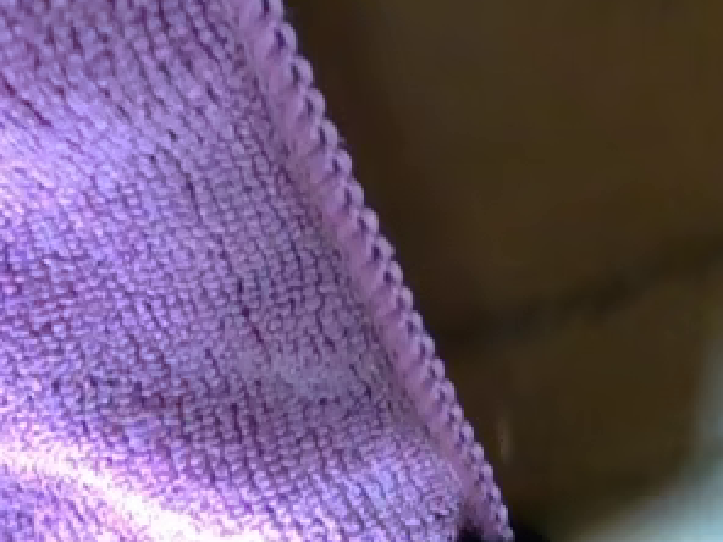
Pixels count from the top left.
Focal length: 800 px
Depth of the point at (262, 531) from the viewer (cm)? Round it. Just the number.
10
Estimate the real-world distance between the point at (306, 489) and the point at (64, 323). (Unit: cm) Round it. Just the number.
3
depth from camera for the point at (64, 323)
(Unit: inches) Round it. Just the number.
4
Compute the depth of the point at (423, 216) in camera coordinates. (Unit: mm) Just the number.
75
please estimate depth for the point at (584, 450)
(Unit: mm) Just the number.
81
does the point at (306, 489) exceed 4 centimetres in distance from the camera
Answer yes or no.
yes
